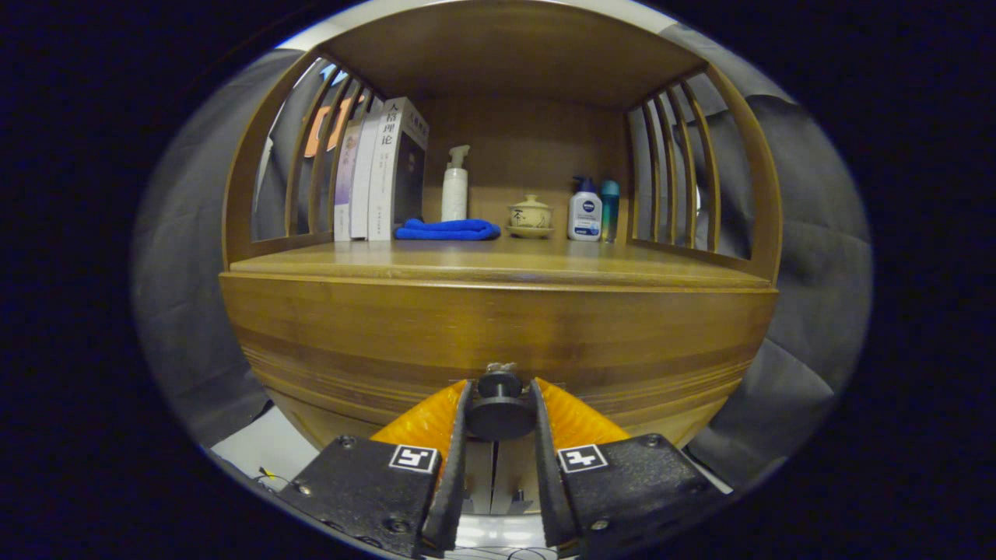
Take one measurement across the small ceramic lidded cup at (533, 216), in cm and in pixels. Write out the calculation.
Real size ≈ 6.7 cm
Edge pixels: (510, 216), (551, 216)
Size in pixels = 551 - 510 = 41 px
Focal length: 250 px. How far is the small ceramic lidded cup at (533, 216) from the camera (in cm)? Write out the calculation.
Distance from the camera = focal length · real size / size in pixels = 250 · 6.7 / 41 = 40.9 cm
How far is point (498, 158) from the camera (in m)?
0.429
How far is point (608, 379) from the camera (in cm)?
15.1
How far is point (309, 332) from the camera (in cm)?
13.8
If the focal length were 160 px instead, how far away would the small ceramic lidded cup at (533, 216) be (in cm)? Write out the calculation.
Distance from the camera = focal length · real size / size in pixels = 160 · 6.7 / 41 = 26.1 cm
